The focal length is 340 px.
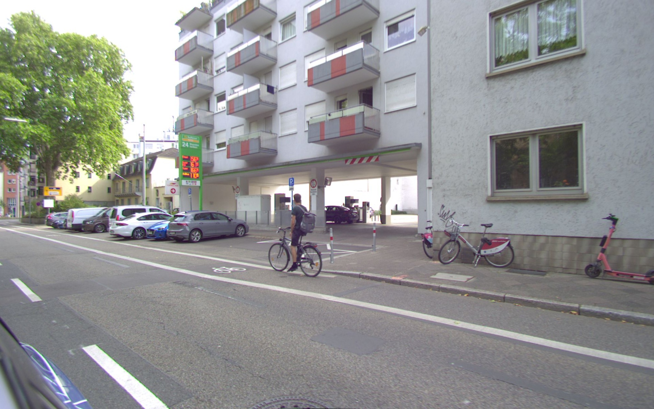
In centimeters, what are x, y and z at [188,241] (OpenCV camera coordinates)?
(-635, 175, 1619)

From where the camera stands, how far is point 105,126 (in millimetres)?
47327

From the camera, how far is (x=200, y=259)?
10.6 metres

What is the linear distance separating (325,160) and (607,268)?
13.0 meters

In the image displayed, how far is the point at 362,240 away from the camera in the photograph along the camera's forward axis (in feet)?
49.7

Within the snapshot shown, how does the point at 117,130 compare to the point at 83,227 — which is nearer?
the point at 83,227

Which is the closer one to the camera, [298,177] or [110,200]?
[298,177]

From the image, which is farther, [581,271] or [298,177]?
[298,177]

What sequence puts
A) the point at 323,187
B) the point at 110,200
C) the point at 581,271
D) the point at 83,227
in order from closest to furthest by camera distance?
the point at 581,271 → the point at 323,187 → the point at 83,227 → the point at 110,200

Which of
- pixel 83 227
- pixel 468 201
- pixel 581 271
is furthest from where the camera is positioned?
pixel 83 227

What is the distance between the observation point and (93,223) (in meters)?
25.2

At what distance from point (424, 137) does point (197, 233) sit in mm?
11372

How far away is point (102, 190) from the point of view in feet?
220

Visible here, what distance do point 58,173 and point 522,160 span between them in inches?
2647

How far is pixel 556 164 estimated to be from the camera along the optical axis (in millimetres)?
12280

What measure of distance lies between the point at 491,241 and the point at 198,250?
10515 mm

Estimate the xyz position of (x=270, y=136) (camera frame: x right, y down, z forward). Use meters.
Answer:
(-3.18, -4.03, 21.21)

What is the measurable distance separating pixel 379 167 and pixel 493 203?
12.6 meters

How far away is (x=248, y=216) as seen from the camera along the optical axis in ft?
79.1

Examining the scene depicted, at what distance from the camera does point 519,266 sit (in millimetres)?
7640

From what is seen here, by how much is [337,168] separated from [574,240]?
47.8 ft

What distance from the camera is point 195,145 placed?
2261 cm

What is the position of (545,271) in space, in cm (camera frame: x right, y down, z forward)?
(473, 140, 719)
